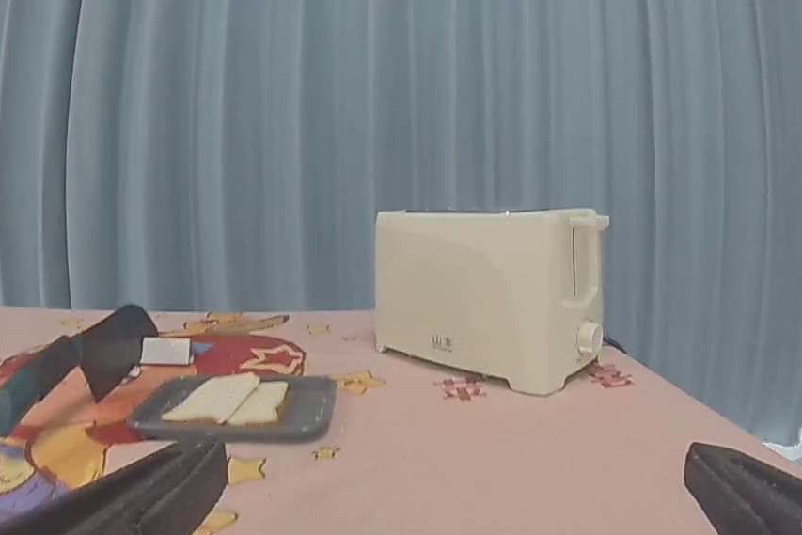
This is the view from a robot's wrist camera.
Q: I need the 3D location of the toaster in the camera's coordinate frame (x right, y down, z forward). What is it in mm?
A: (35, 75, 419)
